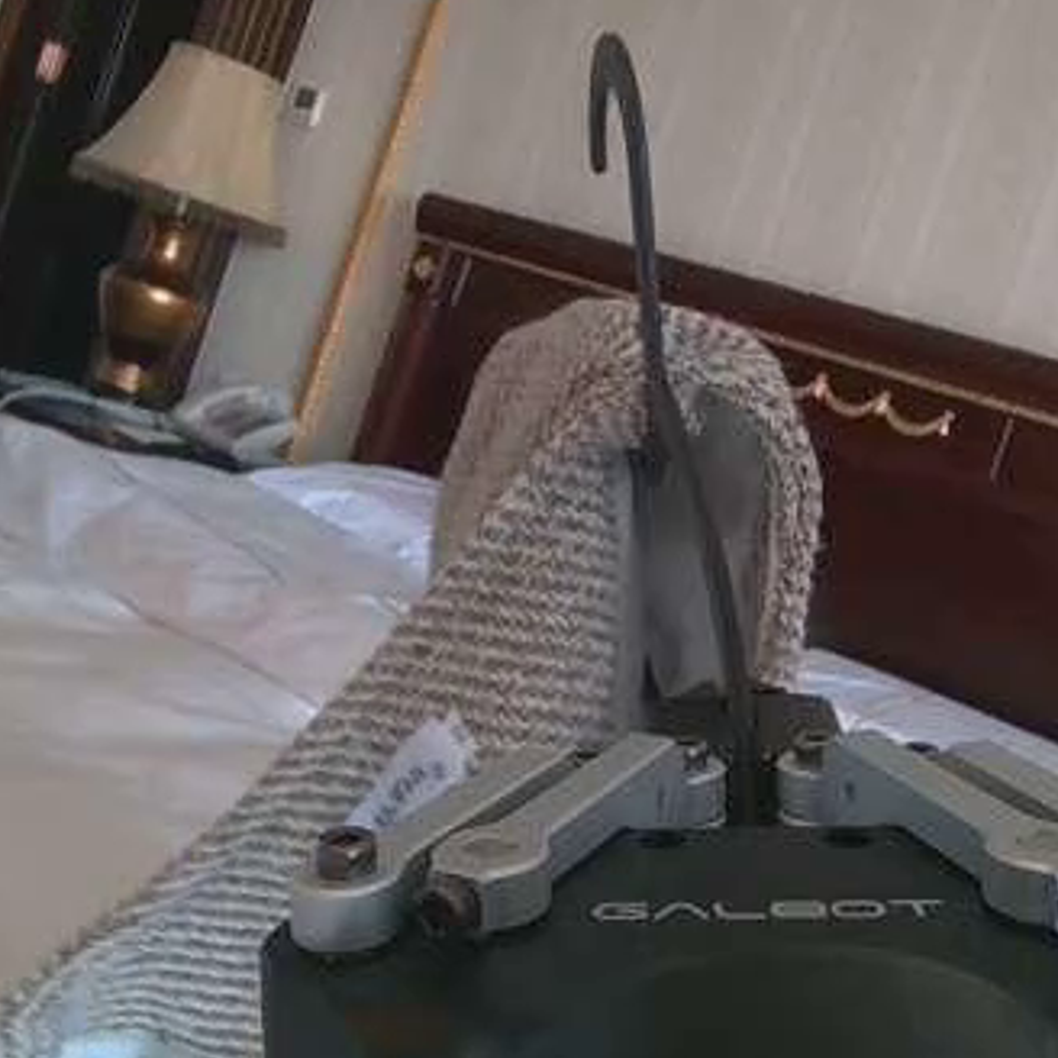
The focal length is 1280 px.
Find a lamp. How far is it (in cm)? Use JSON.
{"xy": [191, 149], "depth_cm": 247.1}
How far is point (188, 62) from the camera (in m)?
2.513
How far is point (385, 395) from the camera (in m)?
2.468
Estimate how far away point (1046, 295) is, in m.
1.951
